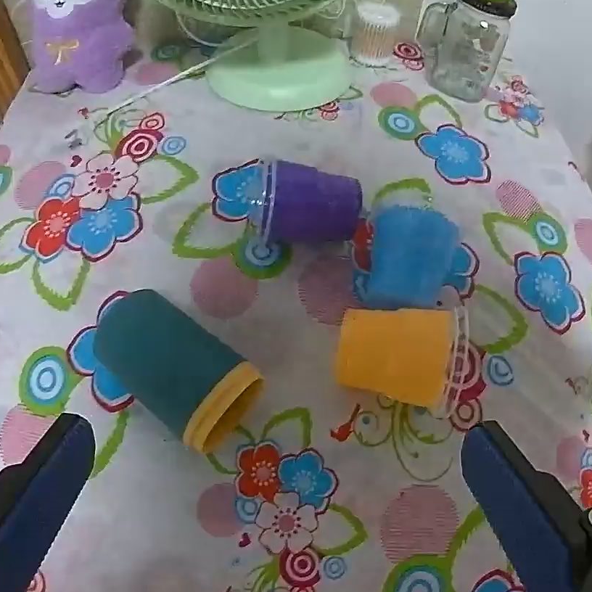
The horizontal direction the yellow cup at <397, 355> must move in the image to reach the small container at <305, 204> is left.
The vertical direction in the picture that takes the yellow cup to the small container at <305, 204> is up.
